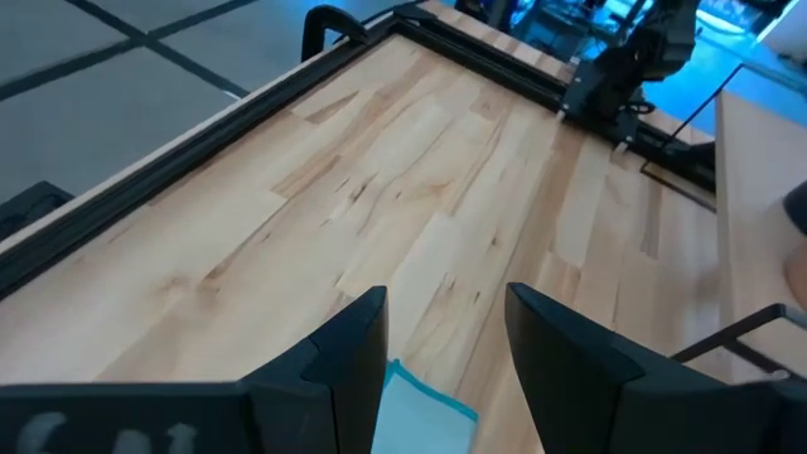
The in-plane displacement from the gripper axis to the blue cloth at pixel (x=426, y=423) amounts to 0.3 centimetres right and 17.8 centimetres down.
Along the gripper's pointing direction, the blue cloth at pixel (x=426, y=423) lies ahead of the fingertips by 13.6 centimetres.
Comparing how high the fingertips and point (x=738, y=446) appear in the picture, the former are higher.
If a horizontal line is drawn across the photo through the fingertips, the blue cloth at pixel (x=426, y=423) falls below it.
